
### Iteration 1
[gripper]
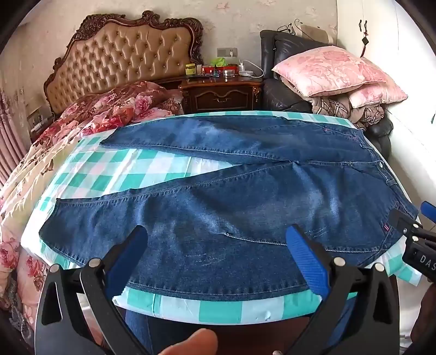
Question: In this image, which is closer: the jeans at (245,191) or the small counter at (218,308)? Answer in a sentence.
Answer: Comparing how far the jeans at (245,191) and the small counter at (218,308) are from the camera, the nearer is the small counter.

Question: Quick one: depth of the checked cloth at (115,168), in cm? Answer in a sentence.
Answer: The distance from the camera to the checked cloth at (115,168) is 39.9 centimetres.

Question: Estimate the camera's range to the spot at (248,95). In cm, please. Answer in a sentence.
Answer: The picture puts the spot at (248,95) at a depth of 103.4 centimetres.


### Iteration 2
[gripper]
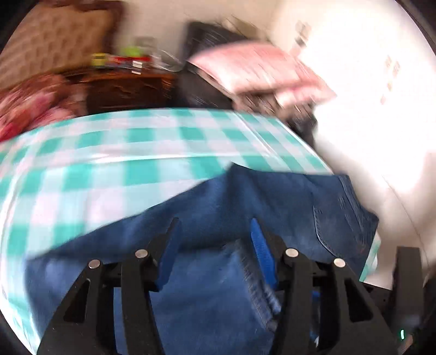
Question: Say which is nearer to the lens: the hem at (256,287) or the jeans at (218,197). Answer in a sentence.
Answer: Between the hem at (256,287) and the jeans at (218,197), the lens is nearest to the hem.

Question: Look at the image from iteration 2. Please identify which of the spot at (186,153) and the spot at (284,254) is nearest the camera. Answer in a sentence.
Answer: Of the spot at (186,153) and the spot at (284,254), the one in front from the camera's view is the spot at (284,254).


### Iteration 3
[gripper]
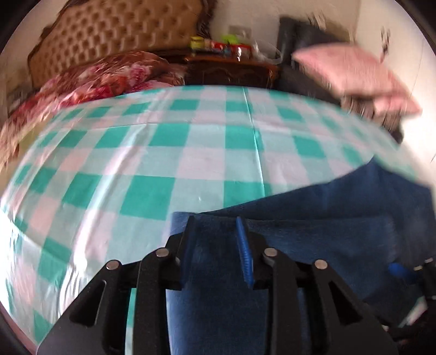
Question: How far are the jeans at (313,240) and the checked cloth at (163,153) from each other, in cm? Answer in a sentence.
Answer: From the jeans at (313,240) to the checked cloth at (163,153) it is 21.0 centimetres.

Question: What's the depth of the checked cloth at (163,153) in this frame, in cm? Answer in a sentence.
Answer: From the viewpoint of this photo, the checked cloth at (163,153) is 22.4 centimetres away.

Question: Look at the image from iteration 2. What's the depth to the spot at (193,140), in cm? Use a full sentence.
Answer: The camera's distance to the spot at (193,140) comes out to 31.8 centimetres.

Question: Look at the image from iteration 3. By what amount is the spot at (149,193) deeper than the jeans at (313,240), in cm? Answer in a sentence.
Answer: With the jeans at (313,240) set to zero depth, the spot at (149,193) sits at 5.3 centimetres.

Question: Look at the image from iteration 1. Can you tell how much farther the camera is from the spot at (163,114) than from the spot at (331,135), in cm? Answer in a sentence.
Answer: Subtracting the depth of the spot at (331,135) from that of the spot at (163,114) gives 52.7 centimetres.

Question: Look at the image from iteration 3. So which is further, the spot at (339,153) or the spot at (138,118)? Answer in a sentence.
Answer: Between the spot at (339,153) and the spot at (138,118), the greater distance from the camera belongs to the spot at (138,118).

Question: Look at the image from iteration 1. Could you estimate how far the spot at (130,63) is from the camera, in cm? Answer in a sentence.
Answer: Measured from the camera, the spot at (130,63) is 110.2 centimetres away.

